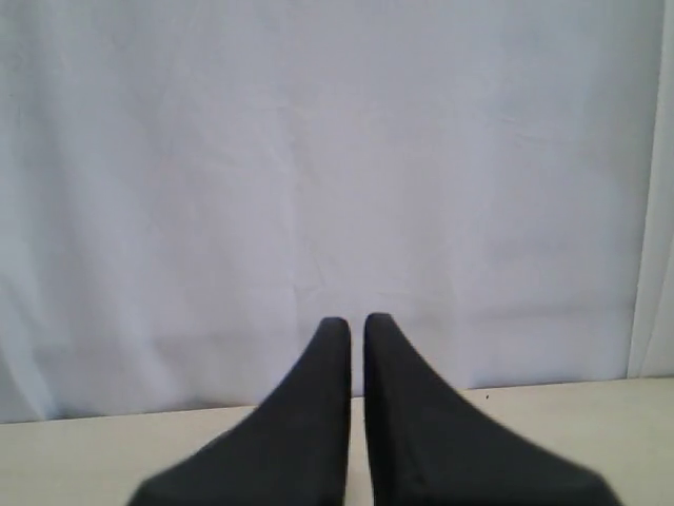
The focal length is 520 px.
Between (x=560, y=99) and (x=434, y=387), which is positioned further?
(x=560, y=99)

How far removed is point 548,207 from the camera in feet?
2.304

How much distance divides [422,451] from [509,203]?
26.90 inches

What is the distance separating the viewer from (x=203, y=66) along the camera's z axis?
2.259 feet

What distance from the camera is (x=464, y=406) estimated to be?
0.077 m

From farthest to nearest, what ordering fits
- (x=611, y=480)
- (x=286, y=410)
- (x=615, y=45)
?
(x=615, y=45)
(x=611, y=480)
(x=286, y=410)

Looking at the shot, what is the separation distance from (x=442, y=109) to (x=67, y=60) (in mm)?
502

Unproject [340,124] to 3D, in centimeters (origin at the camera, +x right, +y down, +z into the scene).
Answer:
(0.6, -14.4, 69.4)

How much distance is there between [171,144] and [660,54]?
639 millimetres

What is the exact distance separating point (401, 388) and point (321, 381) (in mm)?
13

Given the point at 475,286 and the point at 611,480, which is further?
the point at 475,286

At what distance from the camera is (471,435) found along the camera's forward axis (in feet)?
0.219

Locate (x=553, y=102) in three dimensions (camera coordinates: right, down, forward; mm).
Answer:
(278, -166, 670)

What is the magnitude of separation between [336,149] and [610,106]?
1.158 ft

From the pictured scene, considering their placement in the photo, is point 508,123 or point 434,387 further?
point 508,123

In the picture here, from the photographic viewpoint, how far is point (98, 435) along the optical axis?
759 millimetres

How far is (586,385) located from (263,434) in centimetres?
79.0

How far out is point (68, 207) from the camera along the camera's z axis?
748 millimetres

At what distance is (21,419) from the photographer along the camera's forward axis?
0.833 m

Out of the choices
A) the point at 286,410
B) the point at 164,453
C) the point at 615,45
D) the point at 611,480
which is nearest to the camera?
the point at 286,410

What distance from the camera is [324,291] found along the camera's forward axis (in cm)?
75.4

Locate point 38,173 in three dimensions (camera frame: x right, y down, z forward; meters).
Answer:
(-0.420, -0.083, 0.740)

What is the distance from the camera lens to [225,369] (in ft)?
2.610
